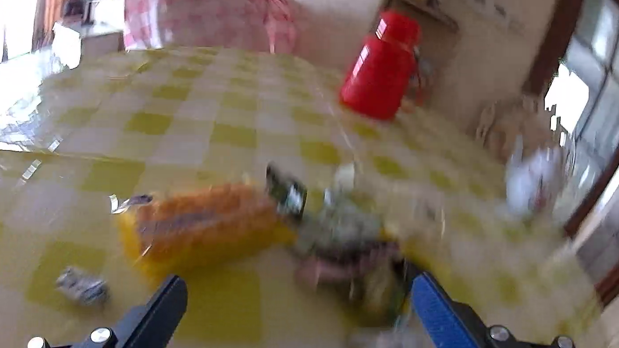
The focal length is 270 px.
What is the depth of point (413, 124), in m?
0.615
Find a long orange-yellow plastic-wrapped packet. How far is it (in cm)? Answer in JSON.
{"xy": [206, 225], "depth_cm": 15.7}
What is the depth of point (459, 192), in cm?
40.3
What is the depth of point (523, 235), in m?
0.378
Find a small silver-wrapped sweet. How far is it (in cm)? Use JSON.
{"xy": [82, 285], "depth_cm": 11.6}
